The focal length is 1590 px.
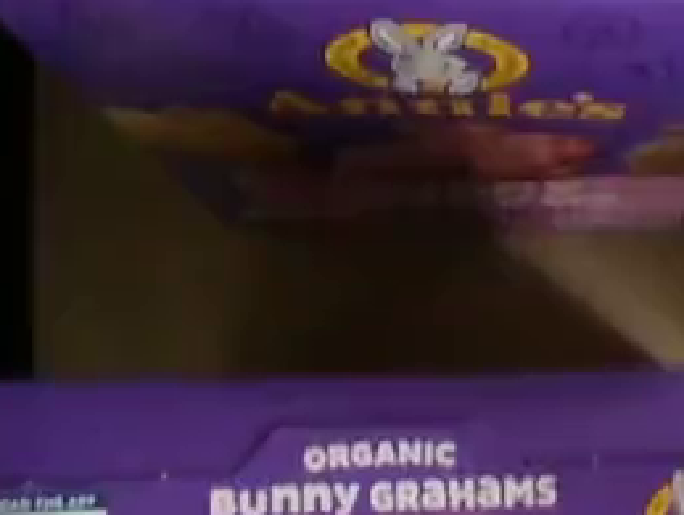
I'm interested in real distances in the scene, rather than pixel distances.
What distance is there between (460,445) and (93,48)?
100mm

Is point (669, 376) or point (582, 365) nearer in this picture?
point (669, 376)

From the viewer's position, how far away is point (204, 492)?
230mm

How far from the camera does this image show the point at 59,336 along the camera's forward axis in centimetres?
44.9

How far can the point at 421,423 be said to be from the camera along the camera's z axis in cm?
22.7

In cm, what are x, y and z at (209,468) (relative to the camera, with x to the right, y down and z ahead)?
(-1.9, 3.0, 23.0)

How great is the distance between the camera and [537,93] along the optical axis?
285mm

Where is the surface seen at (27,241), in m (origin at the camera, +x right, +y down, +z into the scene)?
(-0.085, -0.004, 0.452)

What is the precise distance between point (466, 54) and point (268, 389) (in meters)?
0.07

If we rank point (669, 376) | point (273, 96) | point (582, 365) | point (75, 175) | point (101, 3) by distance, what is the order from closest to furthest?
point (669, 376) < point (101, 3) < point (273, 96) < point (582, 365) < point (75, 175)

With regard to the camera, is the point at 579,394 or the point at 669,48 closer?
the point at 579,394

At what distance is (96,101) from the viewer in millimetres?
312

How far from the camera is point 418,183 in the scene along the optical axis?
0.36m

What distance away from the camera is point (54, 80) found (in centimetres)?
46.0

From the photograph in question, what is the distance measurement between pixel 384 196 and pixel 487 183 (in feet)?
0.10

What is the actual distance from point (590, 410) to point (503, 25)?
0.07m

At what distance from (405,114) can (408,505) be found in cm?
10.0

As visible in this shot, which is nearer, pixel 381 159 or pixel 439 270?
pixel 381 159

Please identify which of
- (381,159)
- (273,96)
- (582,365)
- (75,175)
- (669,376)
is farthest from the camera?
(75,175)

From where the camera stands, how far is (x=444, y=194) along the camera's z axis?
0.37 m

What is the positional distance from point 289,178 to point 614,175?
0.238 ft

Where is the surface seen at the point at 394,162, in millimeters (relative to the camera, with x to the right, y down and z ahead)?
(11, -20, 339)

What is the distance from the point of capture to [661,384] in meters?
0.22
